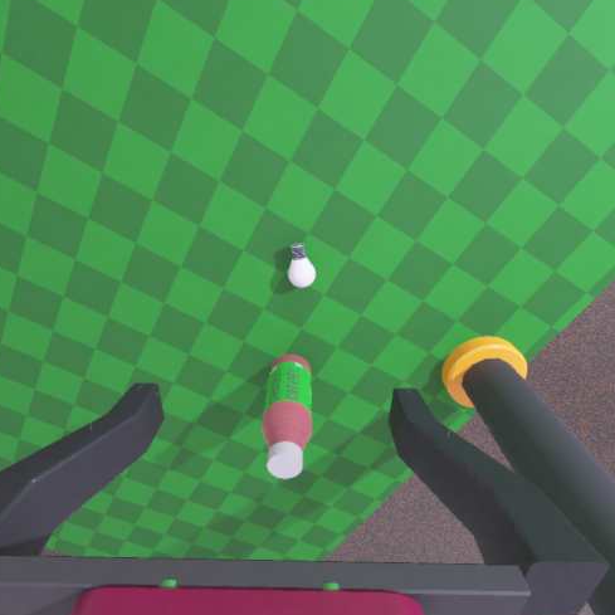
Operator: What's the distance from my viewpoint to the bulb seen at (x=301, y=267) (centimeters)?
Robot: 33.9 centimeters
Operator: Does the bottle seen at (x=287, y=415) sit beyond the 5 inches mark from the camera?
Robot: Yes
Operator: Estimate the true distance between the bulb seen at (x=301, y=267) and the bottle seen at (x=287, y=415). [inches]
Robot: 5.5 inches
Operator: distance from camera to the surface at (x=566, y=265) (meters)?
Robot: 0.366 meters
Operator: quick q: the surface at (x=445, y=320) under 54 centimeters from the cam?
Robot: Yes
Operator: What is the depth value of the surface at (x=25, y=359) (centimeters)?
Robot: 40.9 centimeters
